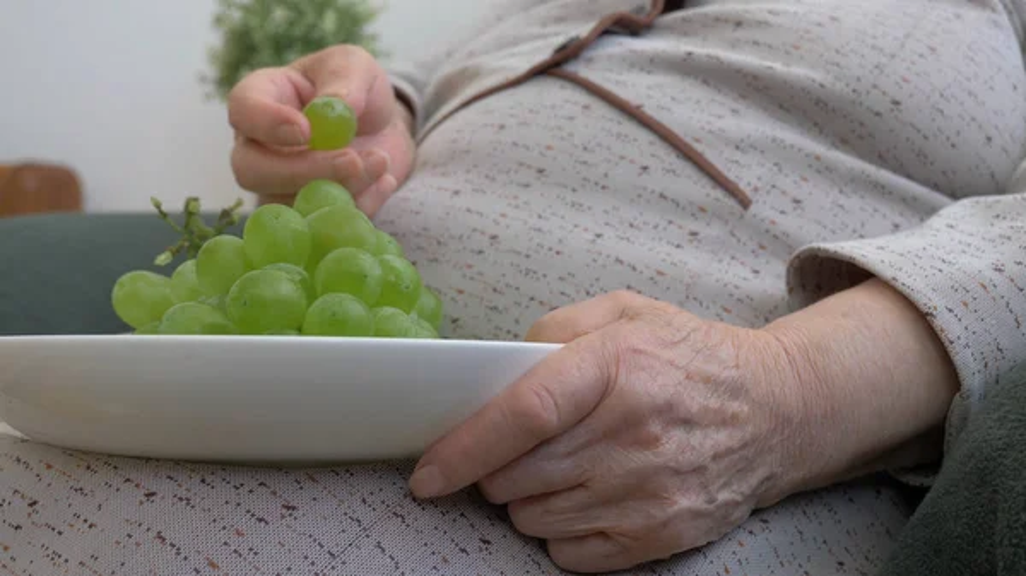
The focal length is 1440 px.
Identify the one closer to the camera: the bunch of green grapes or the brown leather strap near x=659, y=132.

The bunch of green grapes

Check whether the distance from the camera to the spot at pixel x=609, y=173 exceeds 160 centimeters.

No

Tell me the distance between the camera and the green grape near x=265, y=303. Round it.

46 centimeters

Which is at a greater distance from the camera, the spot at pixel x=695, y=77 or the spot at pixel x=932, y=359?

The spot at pixel x=695, y=77

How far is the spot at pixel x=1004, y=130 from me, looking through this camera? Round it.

65 centimeters

